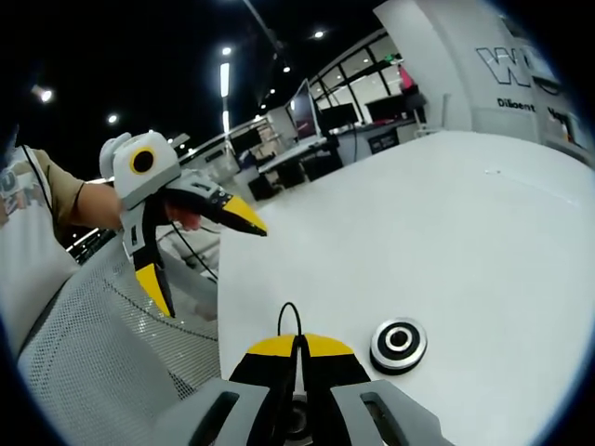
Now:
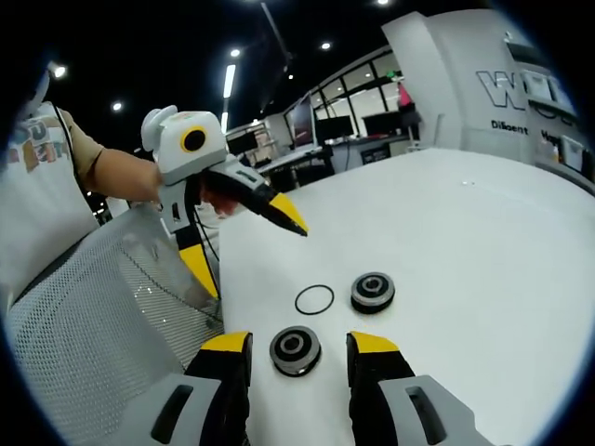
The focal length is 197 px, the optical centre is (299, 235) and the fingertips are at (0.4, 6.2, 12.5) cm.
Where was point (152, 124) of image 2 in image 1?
[106, 153]
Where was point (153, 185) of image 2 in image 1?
[118, 211]
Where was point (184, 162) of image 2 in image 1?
[139, 184]
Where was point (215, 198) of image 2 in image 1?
[180, 214]
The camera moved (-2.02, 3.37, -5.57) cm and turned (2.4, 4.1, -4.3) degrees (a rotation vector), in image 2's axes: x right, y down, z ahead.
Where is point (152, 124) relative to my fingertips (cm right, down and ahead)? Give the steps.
In image 1: (106, 153)
Lens distortion: too large to triangulate
Estimated depth ≈ 13.7 cm
Right of the camera ≈ -15.5 cm
Down from the camera ≈ -11.7 cm
Offset = (right, down, depth) - fingertips = (-15.5, -11.7, 13.7) - (0.4, 6.2, 12.5) = (-15.9, -17.9, 1.2) cm
Is that point where the fingertips would close? no
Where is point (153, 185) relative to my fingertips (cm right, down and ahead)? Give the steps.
In image 1: (118, 211)
Lens distortion: too large to triangulate
Estimated depth ≈ 19.0 cm
Right of the camera ≈ -18.2 cm
Down from the camera ≈ -6.3 cm
Offset = (right, down, depth) - fingertips = (-18.2, -6.3, 19.0) - (0.4, 6.2, 12.5) = (-18.6, -12.5, 6.5) cm
Is that point where the fingertips would close? no
